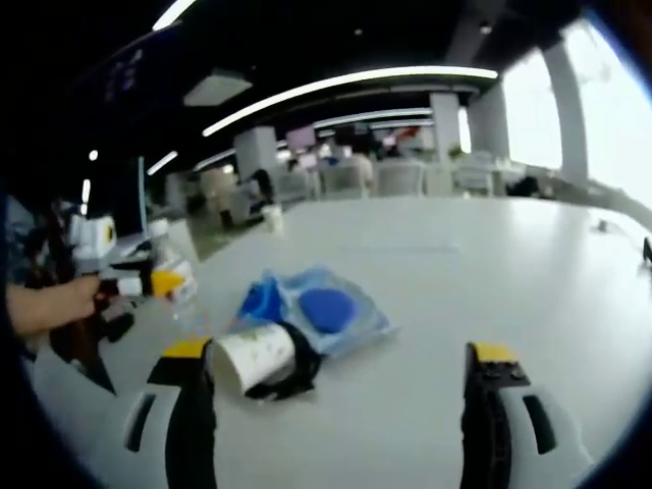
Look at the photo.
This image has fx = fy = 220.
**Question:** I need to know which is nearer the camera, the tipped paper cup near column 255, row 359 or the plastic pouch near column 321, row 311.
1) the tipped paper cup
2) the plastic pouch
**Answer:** 1)

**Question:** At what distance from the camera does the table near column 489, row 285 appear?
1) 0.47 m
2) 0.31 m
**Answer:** 2)

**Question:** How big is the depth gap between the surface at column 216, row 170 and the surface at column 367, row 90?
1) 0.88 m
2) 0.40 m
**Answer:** 1)

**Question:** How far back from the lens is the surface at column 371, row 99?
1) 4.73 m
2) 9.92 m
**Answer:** 1)

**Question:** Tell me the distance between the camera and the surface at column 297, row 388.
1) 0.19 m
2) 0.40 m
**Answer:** 1)

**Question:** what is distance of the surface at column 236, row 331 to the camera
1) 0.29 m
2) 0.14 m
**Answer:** 1)

